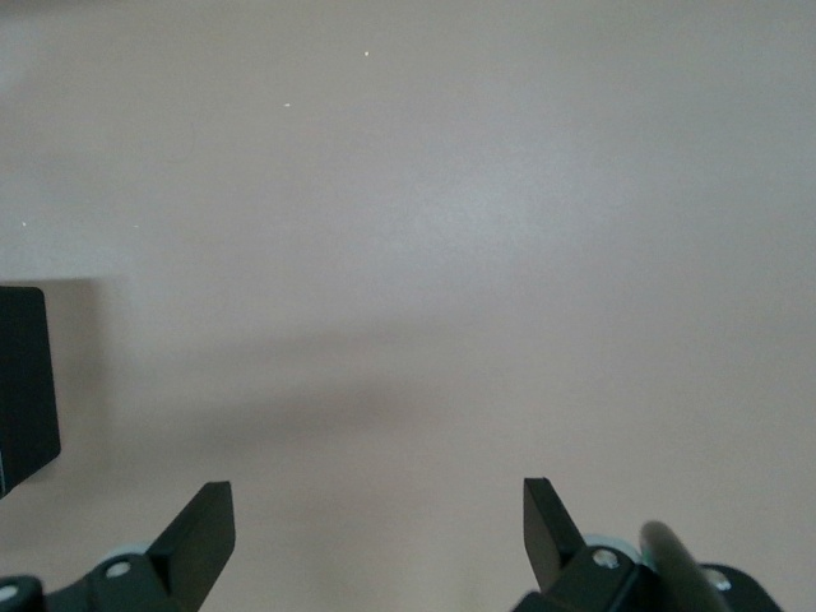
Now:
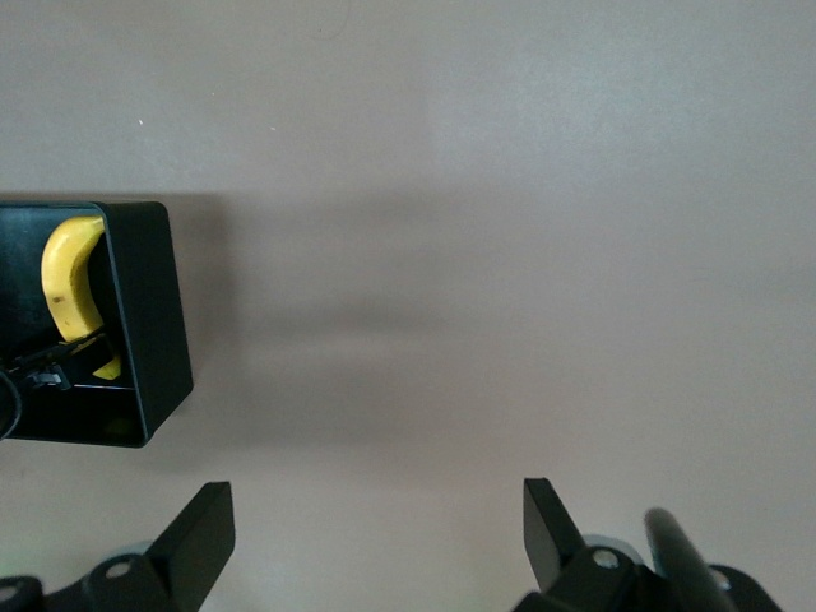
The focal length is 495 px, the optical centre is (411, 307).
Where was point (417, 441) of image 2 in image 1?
[268, 483]
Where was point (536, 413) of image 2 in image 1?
[365, 445]
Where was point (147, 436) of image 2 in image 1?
[5, 492]
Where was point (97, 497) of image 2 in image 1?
out of view
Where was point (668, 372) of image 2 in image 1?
[462, 399]
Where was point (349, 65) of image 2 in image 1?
[196, 179]
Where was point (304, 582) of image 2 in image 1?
out of view
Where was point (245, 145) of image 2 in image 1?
[114, 240]
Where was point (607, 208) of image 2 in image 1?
[396, 274]
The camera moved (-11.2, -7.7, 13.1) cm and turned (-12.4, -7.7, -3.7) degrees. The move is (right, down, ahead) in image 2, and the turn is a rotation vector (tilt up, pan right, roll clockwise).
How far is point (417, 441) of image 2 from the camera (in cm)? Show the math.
Match in image 1: (268, 483)
Lens distortion: small
Without the rotation = (268, 483) rotated by (12.4, 7.7, 3.7) degrees = (336, 359)
Parallax in y = 359 - 441 = -82 px
Pixels from centre = 359 - 307 = 52 px
Depth = (focal length * move down - pixels from centre * move ahead) / parallax = (495 * (-7.7) - 52 * 13.1) / (-82) = (-3811.5 - 681.2) / (-82) = -4492.7 / (-82) = 54.8 cm
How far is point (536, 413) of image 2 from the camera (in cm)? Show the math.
Match in image 1: (365, 445)
Lens distortion: small
Without the rotation = (365, 445) rotated by (12.4, 7.7, 3.7) degrees = (427, 333)
Parallax in x = 427 - 536 = -109 px
Pixels from centre = 427 - 411 = 16 px
Depth = (focal length * move right - pixels from centre * move ahead) / parallax = (495 * (-11.2) - 16 * 13.1) / (-109) = (-5544 - 209.6) / (-109) = -5753.6 / (-109) = 52.8 cm
